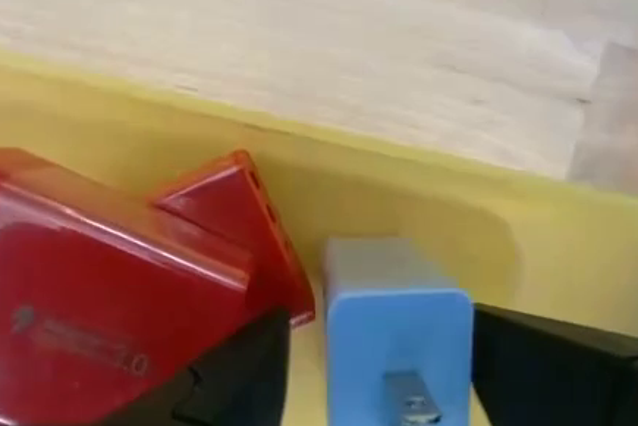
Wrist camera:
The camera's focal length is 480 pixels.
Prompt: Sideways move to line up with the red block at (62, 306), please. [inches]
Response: 2.4 in left, roughly.

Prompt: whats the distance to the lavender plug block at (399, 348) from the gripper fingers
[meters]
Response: The fingertips are 0.023 m from the lavender plug block at (399, 348).

